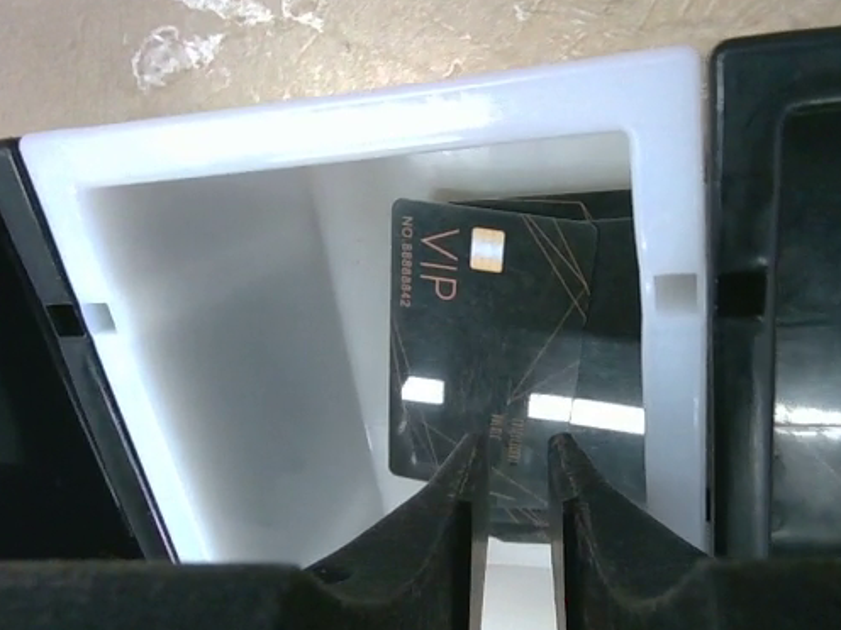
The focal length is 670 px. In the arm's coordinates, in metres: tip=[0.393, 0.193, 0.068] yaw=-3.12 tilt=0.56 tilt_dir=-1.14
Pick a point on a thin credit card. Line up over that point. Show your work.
Thin credit card: pixel (489, 281)
Going straight down, the gripper lands at: (551, 383)
Gap right in the picture ≈ -0.016 m
Gap up in the picture ≈ 0.028 m
Picture right, in the arm's axes = (cos(yaw), sin(yaw)) = (cos(-3.12), sin(-3.12)) = (-1.000, -0.022)
Picture up, in the arm's axes = (-sin(yaw), cos(yaw)) = (0.022, -1.000)
Move = gap right × picture right + gap up × picture up = -0.016 × (-1.000, -0.022) + 0.028 × (0.022, -1.000) = (0.017, -0.028) m
Target = tip + move = (0.393, 0.193) + (0.017, -0.028) = (0.410, 0.165) m
Distance to move = √(0.017² + (-0.028)²) = 0.033 m
Lined up before the move (within 0.02 m)? 0.033 ≥ 0.02, so no
